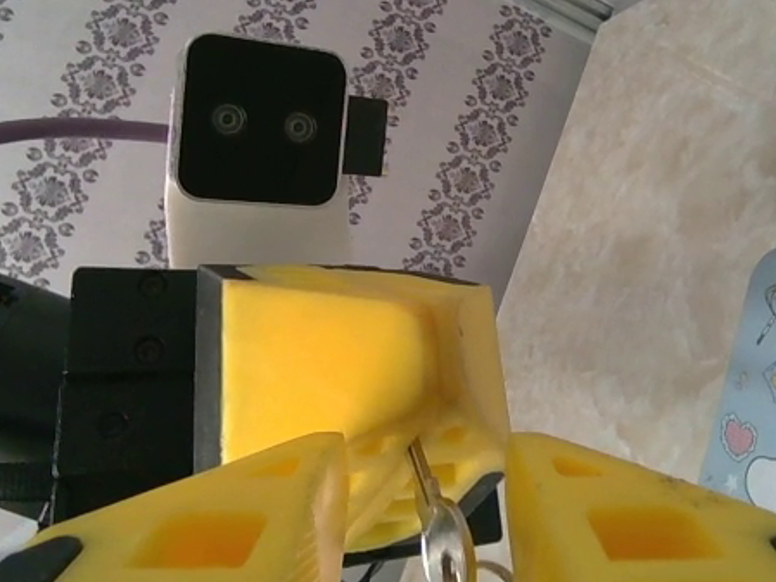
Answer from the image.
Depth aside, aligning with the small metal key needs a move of 0.003m to the right and 0.011m down.
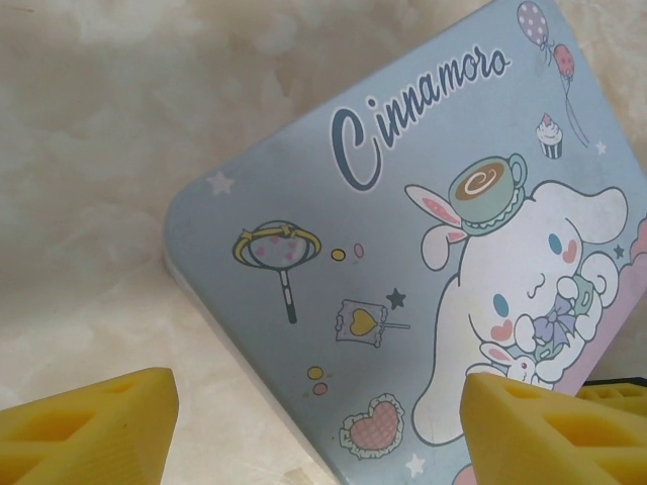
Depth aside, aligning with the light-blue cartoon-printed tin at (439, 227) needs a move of 0.036m to the right and 0.024m up.
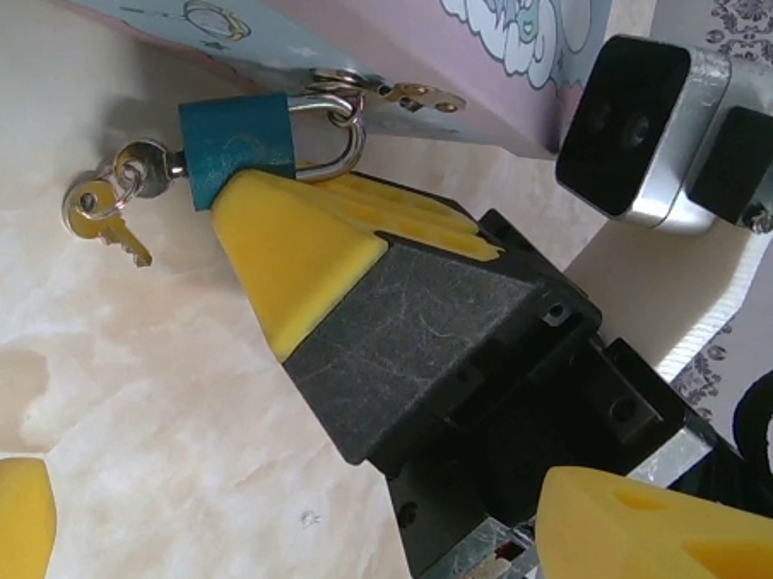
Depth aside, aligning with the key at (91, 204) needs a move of 0.047m to the left and 0.014m up.
